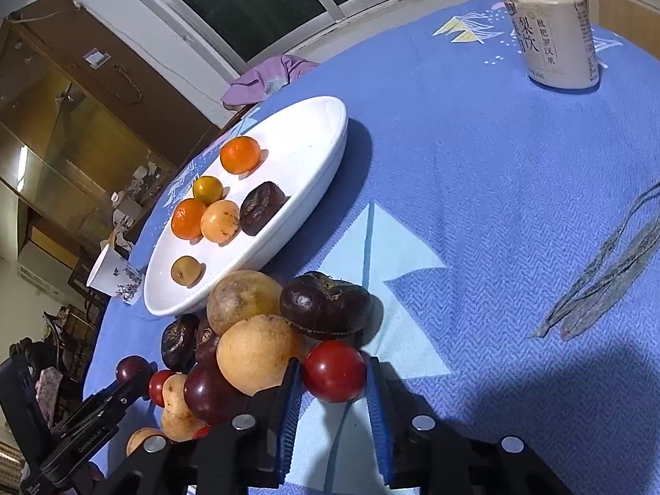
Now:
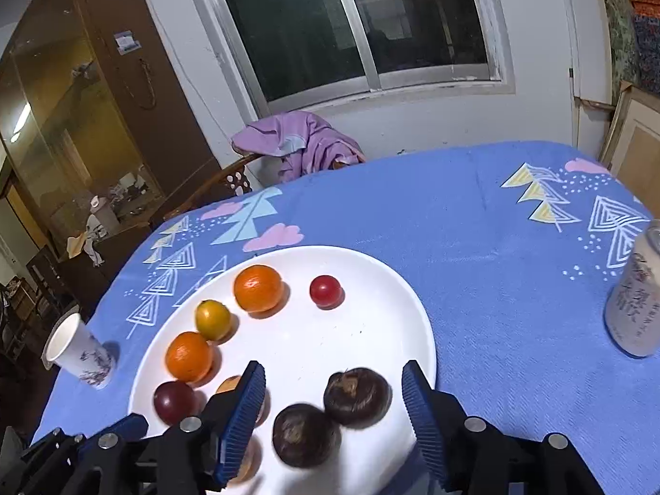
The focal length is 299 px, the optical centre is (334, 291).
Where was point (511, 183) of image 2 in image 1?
[440, 31]
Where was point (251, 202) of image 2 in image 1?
[238, 125]
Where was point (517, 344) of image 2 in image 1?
[440, 108]
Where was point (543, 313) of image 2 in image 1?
[464, 87]
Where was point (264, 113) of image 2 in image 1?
[245, 70]
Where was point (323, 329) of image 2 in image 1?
[286, 159]
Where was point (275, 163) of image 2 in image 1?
hidden
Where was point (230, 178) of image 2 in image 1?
hidden
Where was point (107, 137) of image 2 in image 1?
[109, 140]
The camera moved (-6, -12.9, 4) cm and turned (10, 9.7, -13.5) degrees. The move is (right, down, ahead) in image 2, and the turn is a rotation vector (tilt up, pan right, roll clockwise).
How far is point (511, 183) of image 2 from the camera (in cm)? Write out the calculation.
Match in image 1: (440, 31)
Lens distortion: too large to triangulate
Depth: about 31.6 cm
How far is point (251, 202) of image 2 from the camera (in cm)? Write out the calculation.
Match in image 1: (238, 125)
Lens distortion: too large to triangulate
Depth: about 47.6 cm
